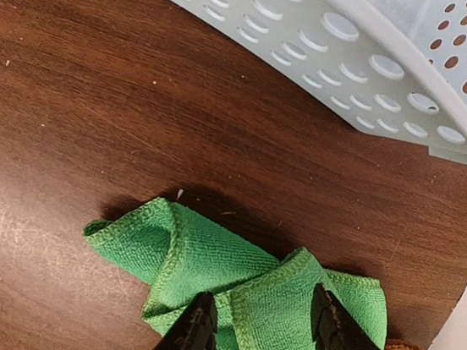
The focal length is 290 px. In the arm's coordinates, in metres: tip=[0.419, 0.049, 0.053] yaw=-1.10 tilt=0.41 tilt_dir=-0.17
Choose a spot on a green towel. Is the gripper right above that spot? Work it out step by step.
Green towel: pixel (199, 257)
Going straight down, the gripper lands at: (259, 294)
Gap right in the picture ≈ -0.020 m
Gap up in the picture ≈ 0.013 m
Picture right, in the arm's axes = (cos(yaw), sin(yaw)) = (cos(-1.10), sin(-1.10)) = (0.454, -0.891)
Picture up, in the arm's axes = (-sin(yaw), cos(yaw)) = (0.891, 0.454)
Move = gap right * picture right + gap up * picture up = -0.020 * (0.454, -0.891) + 0.013 * (0.891, 0.454) = (0.003, 0.024) m
New position = tip + move = (0.419, 0.049) + (0.003, 0.024) = (0.422, 0.073) m
Distance to move = sqrt(0.003^2 + 0.024^2) = 0.024 m
Lined up (within 0.02 m)? 0.024 >= 0.02, so no
